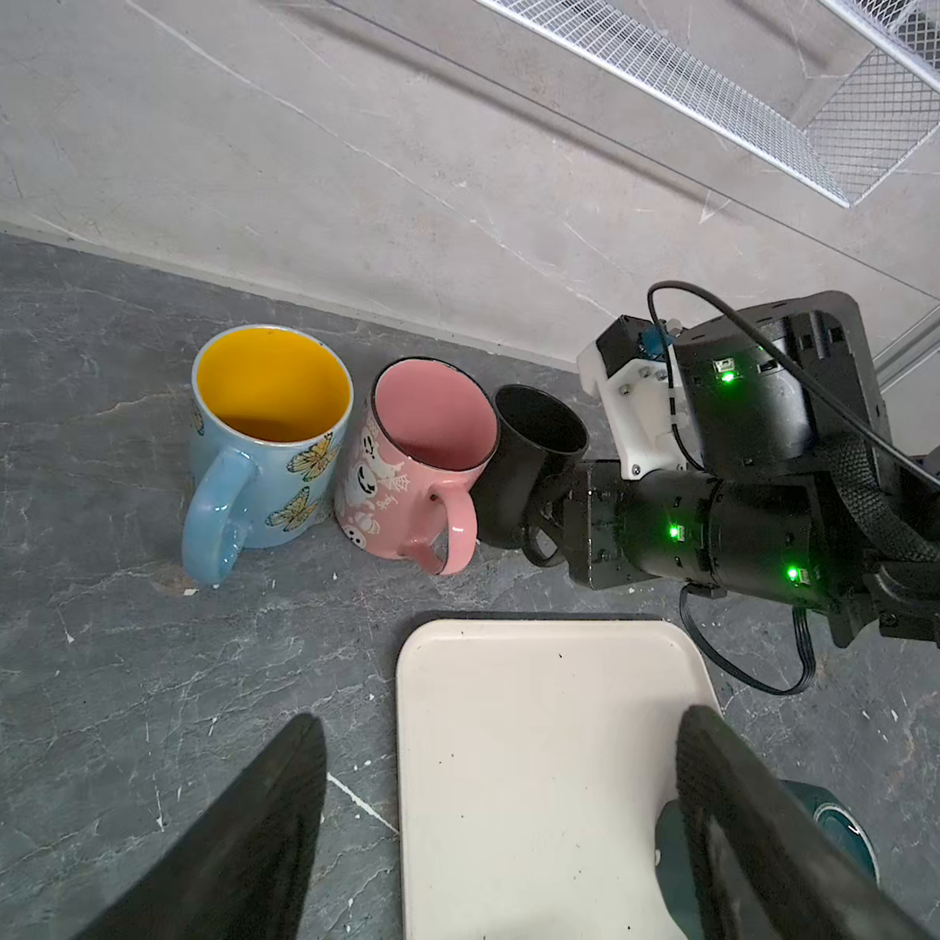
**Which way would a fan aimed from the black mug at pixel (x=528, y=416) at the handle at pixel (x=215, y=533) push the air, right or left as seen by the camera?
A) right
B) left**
B)

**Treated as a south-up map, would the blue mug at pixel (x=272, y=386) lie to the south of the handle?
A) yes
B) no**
A)

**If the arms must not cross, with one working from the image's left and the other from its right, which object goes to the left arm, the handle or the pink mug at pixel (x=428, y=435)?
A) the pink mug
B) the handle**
B)

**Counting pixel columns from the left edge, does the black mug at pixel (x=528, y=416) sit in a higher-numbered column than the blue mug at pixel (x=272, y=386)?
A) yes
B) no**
A)

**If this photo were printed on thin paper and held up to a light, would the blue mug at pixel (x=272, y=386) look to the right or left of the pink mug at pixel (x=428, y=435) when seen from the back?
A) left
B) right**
B)

